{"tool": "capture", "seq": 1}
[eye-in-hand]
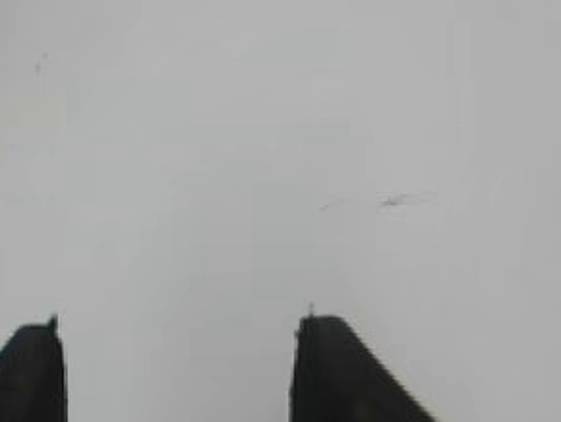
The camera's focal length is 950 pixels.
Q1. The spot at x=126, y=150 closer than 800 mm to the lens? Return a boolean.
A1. true

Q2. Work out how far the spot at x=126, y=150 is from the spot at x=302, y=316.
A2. Best guess: 112 mm.

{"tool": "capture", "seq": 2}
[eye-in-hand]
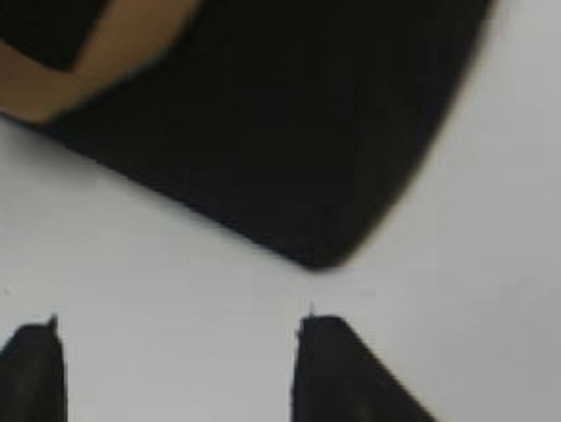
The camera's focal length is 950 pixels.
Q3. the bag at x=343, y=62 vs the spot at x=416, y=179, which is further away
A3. The spot at x=416, y=179 is further.

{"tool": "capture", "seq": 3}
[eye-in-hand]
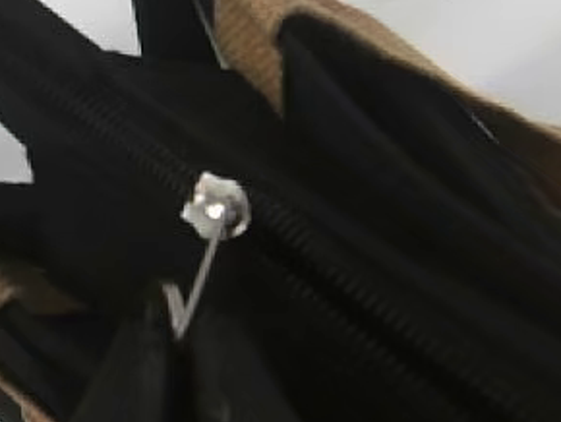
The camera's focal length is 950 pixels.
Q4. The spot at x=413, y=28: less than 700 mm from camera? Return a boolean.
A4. true

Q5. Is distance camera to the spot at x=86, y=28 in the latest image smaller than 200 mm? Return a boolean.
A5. false

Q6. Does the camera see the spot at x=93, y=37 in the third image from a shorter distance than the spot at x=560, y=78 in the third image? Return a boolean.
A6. false

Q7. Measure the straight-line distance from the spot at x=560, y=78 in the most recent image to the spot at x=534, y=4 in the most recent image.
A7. Roughly 34 mm.

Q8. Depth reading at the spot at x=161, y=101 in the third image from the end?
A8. That's 448 mm.

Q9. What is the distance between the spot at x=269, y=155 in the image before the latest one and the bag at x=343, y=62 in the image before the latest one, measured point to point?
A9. Around 52 mm.

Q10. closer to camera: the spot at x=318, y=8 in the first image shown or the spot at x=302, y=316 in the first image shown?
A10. That would be the spot at x=302, y=316 in the first image shown.

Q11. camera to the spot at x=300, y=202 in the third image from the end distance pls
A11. 427 mm or so.

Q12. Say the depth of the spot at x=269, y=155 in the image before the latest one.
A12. Depth: 346 mm.

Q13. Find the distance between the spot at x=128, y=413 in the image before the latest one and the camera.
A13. About 370 mm.

